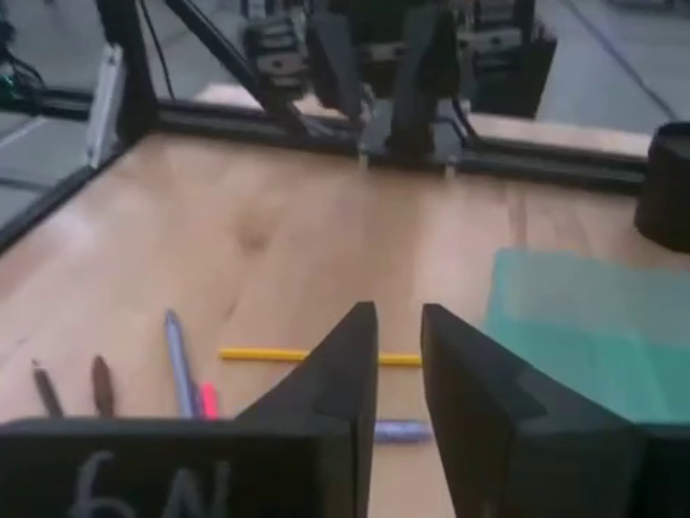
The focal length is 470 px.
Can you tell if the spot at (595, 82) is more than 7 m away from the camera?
No.
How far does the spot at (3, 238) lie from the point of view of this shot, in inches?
17.6 in.
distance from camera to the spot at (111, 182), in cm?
54.2 cm.
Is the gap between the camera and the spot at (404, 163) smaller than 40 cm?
No.
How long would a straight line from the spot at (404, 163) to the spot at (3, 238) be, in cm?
43.4 cm.
